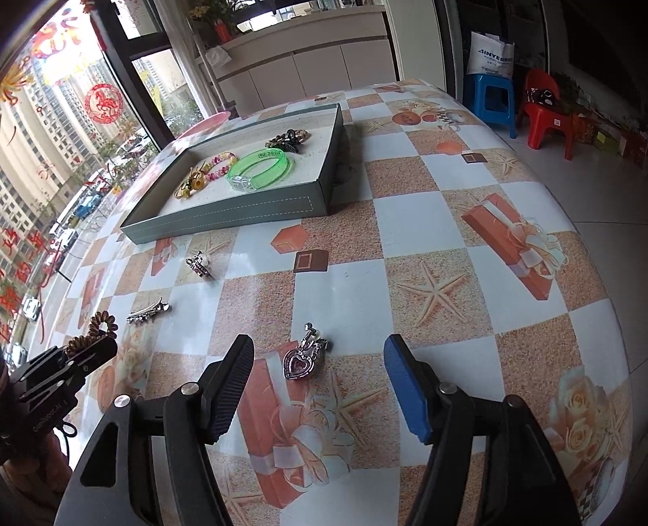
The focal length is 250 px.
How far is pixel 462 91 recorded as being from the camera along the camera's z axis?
38.63 inches

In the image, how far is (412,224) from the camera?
17.9 centimetres

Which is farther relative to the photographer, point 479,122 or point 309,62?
point 309,62

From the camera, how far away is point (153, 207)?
1.035ft

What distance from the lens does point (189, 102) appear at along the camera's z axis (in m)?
1.225

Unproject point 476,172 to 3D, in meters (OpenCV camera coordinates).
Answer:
(0.155, -0.101, 0.191)

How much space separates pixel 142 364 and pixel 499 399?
0.864 ft

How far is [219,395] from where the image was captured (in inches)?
2.77

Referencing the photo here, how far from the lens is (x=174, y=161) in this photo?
1.160 feet

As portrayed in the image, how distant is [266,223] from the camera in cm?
22.3

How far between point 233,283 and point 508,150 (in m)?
0.326

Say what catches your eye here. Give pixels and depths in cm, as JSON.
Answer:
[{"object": "table", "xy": [446, 227], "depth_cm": 16.8}]

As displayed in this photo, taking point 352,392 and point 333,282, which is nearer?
point 352,392

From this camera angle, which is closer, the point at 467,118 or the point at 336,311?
the point at 336,311

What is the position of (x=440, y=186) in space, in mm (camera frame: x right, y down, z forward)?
(111, -81, 194)

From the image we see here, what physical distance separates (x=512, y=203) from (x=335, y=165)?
0.579ft

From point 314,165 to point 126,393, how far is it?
0.982 ft

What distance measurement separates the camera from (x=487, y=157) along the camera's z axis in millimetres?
198
